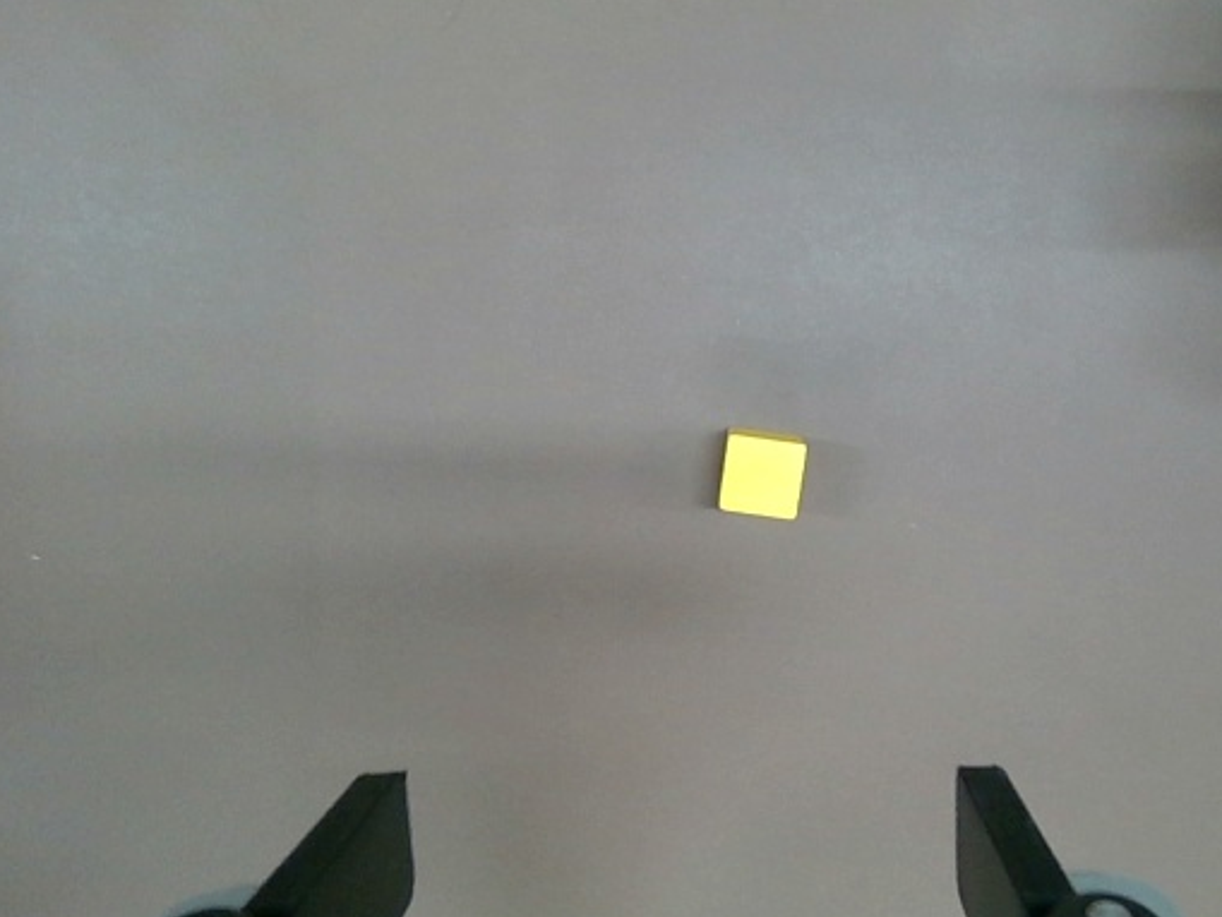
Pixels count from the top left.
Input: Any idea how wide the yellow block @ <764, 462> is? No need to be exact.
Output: 2 inches
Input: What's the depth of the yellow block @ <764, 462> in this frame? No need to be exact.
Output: 23 inches
